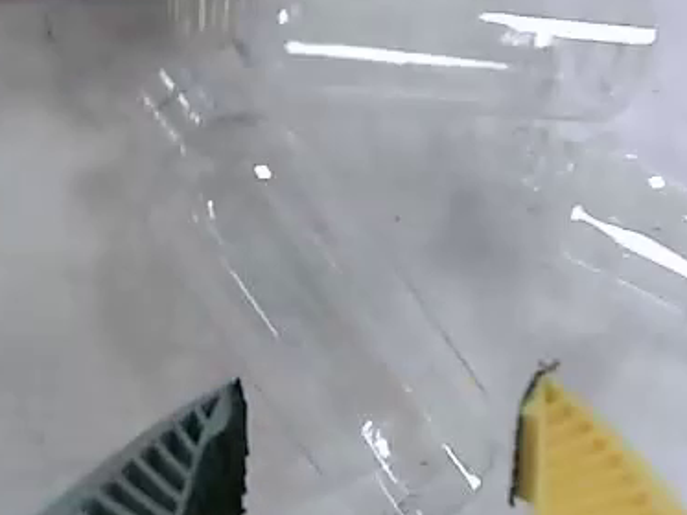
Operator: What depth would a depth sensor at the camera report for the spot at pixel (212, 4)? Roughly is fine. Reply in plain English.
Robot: 218 mm, roughly.
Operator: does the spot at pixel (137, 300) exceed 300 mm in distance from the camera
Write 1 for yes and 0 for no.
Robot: 0
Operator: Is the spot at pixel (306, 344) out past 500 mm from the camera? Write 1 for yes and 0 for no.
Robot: 0
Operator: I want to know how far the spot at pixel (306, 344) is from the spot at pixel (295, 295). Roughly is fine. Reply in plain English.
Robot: Estimated: 13 mm.
